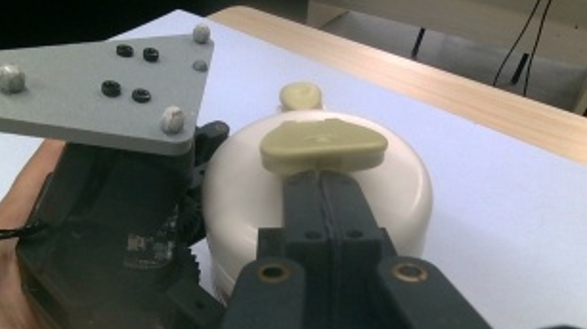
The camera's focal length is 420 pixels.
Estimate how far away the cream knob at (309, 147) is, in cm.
10.3
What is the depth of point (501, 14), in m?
1.26
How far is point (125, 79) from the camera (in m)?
0.10
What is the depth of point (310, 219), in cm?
8.3
